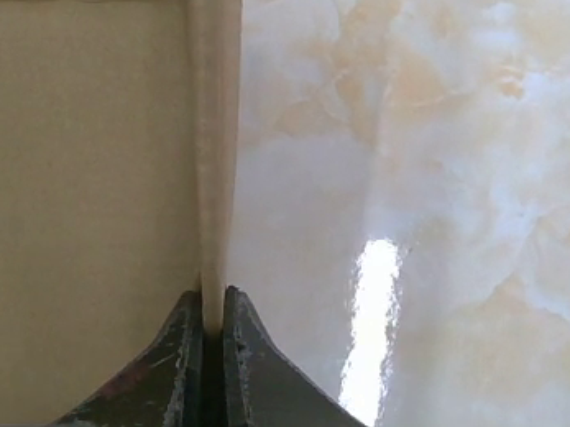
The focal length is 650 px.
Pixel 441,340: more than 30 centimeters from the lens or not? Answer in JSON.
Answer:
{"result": false}
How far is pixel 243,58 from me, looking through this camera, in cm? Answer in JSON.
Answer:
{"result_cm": 18.1}
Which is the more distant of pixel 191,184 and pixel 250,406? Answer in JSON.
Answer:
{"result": "pixel 191,184"}
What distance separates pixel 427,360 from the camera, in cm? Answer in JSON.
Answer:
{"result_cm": 18.4}
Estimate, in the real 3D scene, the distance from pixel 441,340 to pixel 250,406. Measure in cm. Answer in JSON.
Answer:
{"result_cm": 11.3}
